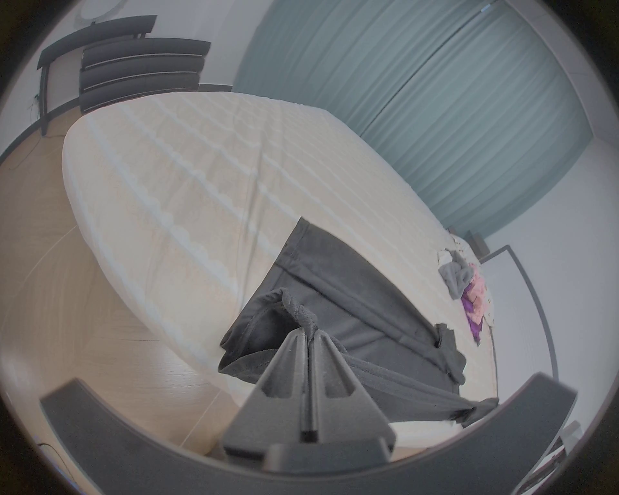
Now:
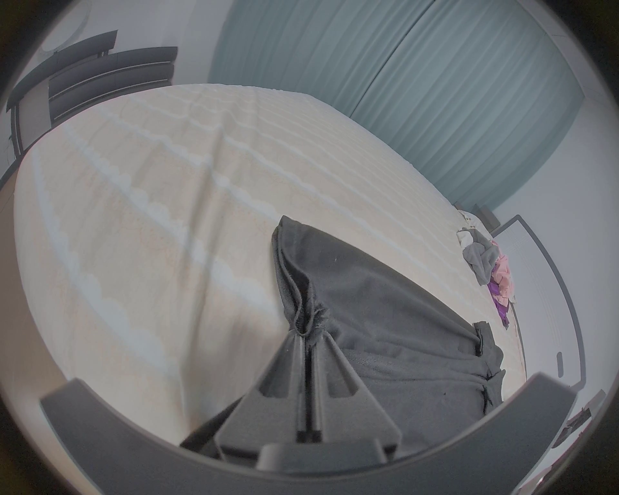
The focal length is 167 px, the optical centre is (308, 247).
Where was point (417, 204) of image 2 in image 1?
[403, 222]
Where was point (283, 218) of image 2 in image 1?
[301, 218]
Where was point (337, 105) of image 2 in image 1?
[351, 122]
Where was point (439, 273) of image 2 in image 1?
[407, 276]
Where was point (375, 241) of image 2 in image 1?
[356, 242]
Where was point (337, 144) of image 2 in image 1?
[342, 166]
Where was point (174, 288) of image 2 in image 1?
[237, 243]
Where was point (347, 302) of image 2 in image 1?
[330, 271]
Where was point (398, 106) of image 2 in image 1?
[407, 131]
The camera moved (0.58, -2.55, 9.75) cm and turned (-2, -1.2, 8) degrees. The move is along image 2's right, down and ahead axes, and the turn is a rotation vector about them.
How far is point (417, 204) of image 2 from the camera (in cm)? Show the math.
Same point in image 1: (403, 222)
Lens distortion: too large to triangulate
Depth: about 43.2 cm
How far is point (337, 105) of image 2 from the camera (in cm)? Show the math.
Same point in image 1: (351, 122)
Lens distortion: too large to triangulate
Depth: about 112.5 cm
